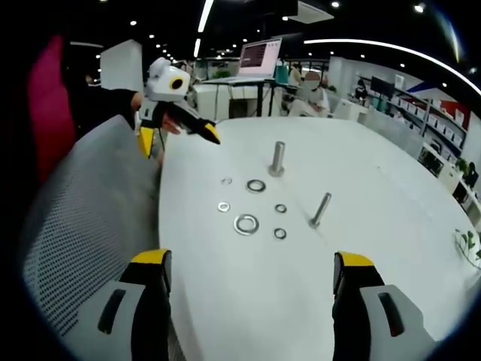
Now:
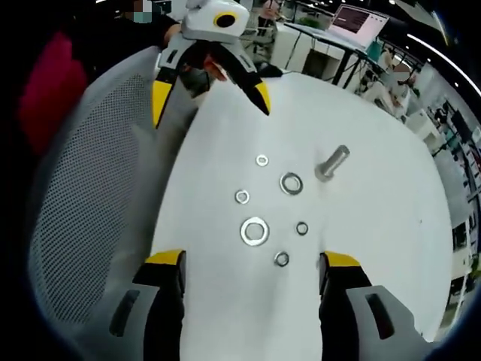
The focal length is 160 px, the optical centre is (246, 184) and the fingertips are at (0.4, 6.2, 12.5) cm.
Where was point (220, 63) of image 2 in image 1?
[174, 120]
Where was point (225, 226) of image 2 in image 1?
[220, 229]
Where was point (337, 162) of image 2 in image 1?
[280, 155]
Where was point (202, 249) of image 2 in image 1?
[209, 251]
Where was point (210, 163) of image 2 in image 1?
[187, 195]
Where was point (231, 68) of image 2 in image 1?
[184, 119]
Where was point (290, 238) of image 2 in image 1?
[276, 217]
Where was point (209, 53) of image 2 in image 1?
[166, 112]
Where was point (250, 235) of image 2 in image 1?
[243, 228]
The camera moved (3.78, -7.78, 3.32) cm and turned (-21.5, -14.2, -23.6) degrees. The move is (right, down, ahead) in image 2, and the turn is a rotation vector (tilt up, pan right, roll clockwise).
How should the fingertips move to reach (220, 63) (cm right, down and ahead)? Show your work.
Same point in image 1: (174, 120)
Lens distortion: too large to triangulate
Depth ≈ 18.0 cm
Right of the camera ≈ -3.7 cm
Down from the camera ≈ -17.4 cm
From the fingertips = (right, down, depth) − fingertips = (-3.7, -17.4, 18.0) − (0.4, 6.2, 12.5) = (-4.1, -23.6, 5.5) cm
Is that point where the fingertips would close? no
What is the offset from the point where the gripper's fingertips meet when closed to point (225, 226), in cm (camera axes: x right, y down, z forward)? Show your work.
Same point in image 1: (220, 229)
Lens distortion: small
Without the rotation = (220, 229) rotated by (21.5, 14.2, 23.6) degrees = (256, 163)
Shift in y = 163 − 226 = -63 px
Pixels from centre = 163 − 184 = -21 px
Depth = (focal length × move down − pixels from centre × move ahead) / shift = (160 × (-7.78) − (-21) × 3.32) / (-63) = (-1244.8 − (-69.72)) / (-63) = -1175.08 / (-63) = 18.7 cm
Right of the camera = (x − centre x) × depth / focal length = (225 − 246) × 18.7 / 160 = -2.5 cm
Down from the camera = (y − centre y) × depth / focal length = (226 − 184) × 18.7 / 160 = 4.9 cm
From the fingertips = (right, down, depth) − fingertips = (-2.5, 4.9, 18.7) − (0.4, 6.2, 12.5) = (-2.9, -1.3, 6.2) cm
Is that point where the fingertips would close? no
